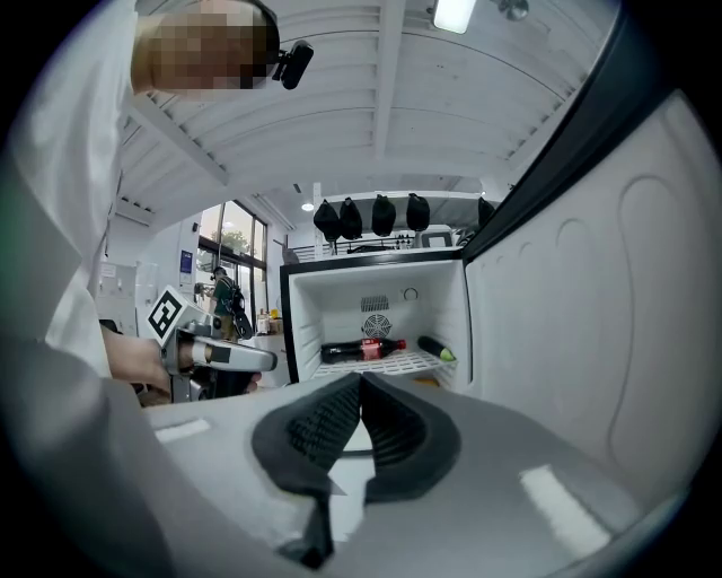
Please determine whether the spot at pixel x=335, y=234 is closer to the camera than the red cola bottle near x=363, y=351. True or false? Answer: false
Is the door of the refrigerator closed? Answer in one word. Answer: No
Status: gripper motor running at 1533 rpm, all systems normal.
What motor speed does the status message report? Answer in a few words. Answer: 1533 rpm
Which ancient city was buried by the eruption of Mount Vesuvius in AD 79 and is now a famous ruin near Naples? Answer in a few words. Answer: Pompeii
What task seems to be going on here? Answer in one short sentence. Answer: Someone seems to be using hand-held grippers to put items into or take them out of an open fridge.
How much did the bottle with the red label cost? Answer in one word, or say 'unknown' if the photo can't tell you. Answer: Unknown
